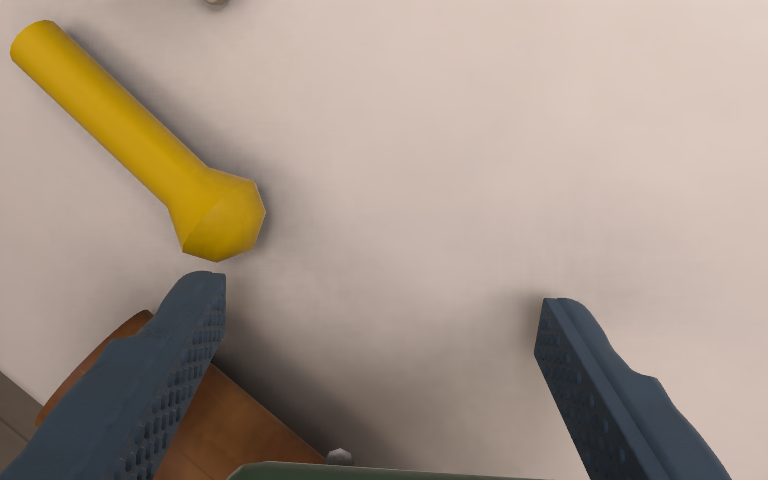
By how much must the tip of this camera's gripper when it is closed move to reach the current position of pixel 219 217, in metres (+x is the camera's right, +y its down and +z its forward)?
(-0.043, -0.025, 0.001)

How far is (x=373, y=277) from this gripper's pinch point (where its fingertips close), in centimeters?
2.6

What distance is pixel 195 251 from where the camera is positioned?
0.173 metres

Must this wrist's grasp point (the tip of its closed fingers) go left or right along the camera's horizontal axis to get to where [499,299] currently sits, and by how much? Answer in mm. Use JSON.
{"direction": "right", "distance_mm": 34}

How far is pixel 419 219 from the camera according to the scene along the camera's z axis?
0.184 metres

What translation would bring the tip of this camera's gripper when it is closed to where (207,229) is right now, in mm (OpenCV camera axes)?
(-46, -22, 1)

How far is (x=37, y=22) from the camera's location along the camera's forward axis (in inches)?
6.92

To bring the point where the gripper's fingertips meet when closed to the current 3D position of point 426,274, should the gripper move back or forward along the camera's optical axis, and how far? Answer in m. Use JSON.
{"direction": "forward", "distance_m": 0.021}

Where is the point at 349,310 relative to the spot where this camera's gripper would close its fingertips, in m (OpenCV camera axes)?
(-0.010, 0.002, 0.029)

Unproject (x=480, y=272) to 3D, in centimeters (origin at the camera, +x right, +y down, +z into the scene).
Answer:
(2.8, 0.9, 18.5)

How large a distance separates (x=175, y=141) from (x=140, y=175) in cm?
1.3

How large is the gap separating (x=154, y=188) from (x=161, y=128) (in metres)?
0.017

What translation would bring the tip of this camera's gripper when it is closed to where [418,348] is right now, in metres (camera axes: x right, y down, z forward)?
(0.011, 0.014, 0.029)

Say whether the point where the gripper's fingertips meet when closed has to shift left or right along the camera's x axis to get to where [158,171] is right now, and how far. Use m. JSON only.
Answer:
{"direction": "left", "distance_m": 0.060}

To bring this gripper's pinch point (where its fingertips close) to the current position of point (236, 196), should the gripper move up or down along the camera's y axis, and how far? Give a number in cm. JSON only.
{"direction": "up", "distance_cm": 3.1}

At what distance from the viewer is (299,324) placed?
0.661 ft

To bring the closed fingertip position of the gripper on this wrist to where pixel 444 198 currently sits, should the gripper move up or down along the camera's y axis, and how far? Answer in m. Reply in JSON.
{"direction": "up", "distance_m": 0.031}

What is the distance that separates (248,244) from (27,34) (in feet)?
0.269

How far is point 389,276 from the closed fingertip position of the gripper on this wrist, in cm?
2.5

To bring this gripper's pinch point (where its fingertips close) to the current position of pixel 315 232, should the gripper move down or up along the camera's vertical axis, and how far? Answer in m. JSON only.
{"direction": "up", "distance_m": 0.022}
